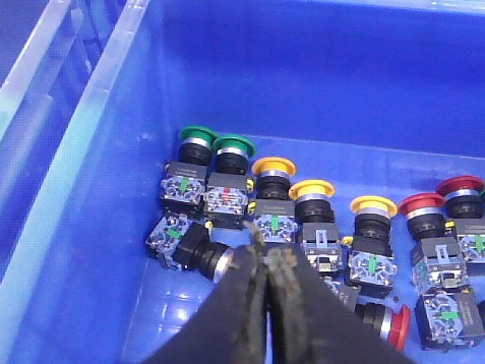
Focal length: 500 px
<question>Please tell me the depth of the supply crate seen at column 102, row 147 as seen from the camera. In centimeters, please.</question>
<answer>~29.2 cm</answer>
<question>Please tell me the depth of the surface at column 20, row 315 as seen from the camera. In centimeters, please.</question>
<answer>~22.2 cm</answer>
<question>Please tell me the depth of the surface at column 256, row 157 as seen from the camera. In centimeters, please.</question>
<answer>~46.2 cm</answer>
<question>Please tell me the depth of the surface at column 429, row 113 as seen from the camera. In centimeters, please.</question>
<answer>~42.0 cm</answer>
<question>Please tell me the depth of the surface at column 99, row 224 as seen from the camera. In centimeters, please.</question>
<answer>~29.9 cm</answer>
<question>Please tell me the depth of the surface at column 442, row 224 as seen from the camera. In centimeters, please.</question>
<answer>~39.0 cm</answer>
